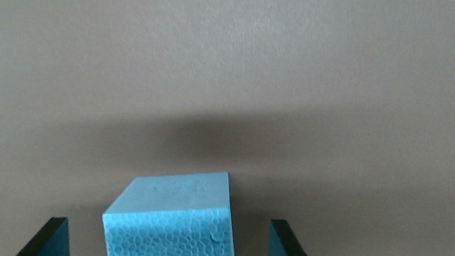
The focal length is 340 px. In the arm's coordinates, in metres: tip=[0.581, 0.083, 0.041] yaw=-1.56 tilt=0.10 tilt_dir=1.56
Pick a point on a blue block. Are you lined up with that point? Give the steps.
Blue block: at (171, 248)
Going straight down, the gripper lands at: (170, 225)
Error right in the picture ≈ 0.003 m
Error up in the picture ≈ -0.002 m
Picture right, in the arm's axes = (cos(yaw), sin(yaw)) = (cos(-1.56), sin(-1.56)) = (0.011, -1.000)
Picture up, in the arm's axes = (-sin(yaw), cos(yaw)) = (1.000, 0.011)
Move = error right · picture right + error up · picture up = 0.003 · (0.011, -1.000) + (-0.002) · (1.000, 0.011) = (-0.002, -0.003) m
Goal = tip + move = (0.581, 0.083) + (-0.002, -0.003) = (0.579, 0.080) m
Distance to move = √((-0.002)² + (-0.003)²) = 0.004 m
Lined up (within 0.02 m)? 0.004 < 0.02, so yes
